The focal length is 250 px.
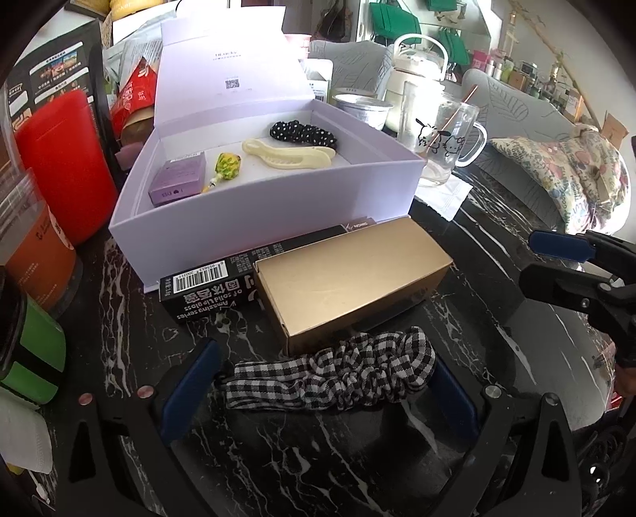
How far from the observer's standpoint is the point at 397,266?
11.9 centimetres

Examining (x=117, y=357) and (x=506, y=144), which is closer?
(x=117, y=357)

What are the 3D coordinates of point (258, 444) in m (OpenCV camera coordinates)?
(-0.028, 0.085, 0.093)

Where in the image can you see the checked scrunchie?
[334, 372]

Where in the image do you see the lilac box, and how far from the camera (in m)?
(270, 220), 0.148 m

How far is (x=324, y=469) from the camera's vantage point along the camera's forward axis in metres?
0.087

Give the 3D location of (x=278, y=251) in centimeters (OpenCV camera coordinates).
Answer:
(-2.2, -1.0, 13.6)

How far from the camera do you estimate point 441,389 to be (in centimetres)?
8.3

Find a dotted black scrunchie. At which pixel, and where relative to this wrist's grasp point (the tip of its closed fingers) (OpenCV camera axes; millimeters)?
[304,133], offset (-15, -202, 137)

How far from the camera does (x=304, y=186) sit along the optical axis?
0.139 metres

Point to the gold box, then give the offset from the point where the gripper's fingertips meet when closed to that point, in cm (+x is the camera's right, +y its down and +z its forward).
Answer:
(349, 278), offset (1.6, -3.0, -1.9)

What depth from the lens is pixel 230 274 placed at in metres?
0.124

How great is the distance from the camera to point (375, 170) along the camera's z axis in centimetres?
15.1

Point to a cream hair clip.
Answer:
(290,153)

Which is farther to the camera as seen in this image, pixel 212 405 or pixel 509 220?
pixel 509 220

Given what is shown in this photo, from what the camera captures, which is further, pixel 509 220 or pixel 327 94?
pixel 327 94

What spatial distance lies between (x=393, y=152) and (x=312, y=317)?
0.170 meters

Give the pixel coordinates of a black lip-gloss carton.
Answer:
[222,284]

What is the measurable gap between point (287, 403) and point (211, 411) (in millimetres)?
43

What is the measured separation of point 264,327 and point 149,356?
0.076 m

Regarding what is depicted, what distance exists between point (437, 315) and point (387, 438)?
84 millimetres

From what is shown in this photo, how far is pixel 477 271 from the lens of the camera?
0.563ft

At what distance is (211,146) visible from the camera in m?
0.279
